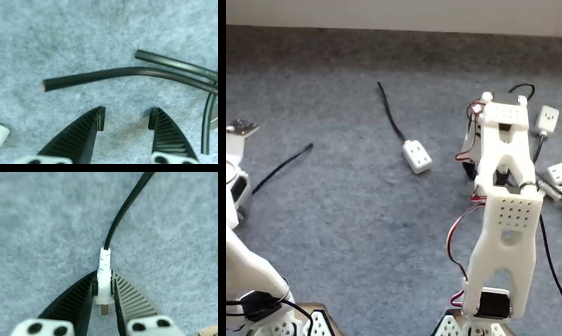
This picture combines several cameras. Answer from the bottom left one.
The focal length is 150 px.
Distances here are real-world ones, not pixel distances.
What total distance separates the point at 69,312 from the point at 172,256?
0.290 ft

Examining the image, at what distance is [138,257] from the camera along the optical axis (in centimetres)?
12.1

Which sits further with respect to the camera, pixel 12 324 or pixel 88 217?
pixel 12 324

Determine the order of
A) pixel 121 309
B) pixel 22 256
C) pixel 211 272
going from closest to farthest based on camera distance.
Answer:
pixel 121 309, pixel 22 256, pixel 211 272

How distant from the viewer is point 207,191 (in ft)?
0.328

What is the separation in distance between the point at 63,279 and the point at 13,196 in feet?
0.222

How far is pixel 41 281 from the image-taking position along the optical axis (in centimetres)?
12.4

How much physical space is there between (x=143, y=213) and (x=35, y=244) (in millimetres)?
77

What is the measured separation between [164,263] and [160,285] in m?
0.024

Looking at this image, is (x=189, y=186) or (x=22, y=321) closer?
(x=189, y=186)

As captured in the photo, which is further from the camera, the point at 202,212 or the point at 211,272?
the point at 211,272

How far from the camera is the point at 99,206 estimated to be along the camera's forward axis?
0.320 feet

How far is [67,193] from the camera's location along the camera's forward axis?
0.092 meters

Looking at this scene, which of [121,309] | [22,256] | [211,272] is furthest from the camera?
[211,272]

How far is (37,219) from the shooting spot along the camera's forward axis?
0.098 meters

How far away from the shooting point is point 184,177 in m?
0.094

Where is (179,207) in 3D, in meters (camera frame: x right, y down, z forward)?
(0.048, -0.031, 0.104)

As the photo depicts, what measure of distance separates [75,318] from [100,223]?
0.197 feet

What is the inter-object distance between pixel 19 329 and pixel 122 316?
0.050 m

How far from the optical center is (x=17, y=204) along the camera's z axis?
9.2cm

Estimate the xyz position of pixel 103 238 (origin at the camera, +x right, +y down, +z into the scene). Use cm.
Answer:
(-0.4, -1.1, 11.0)

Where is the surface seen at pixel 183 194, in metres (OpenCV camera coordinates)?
(0.048, -0.038, 0.100)

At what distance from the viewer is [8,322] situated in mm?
145
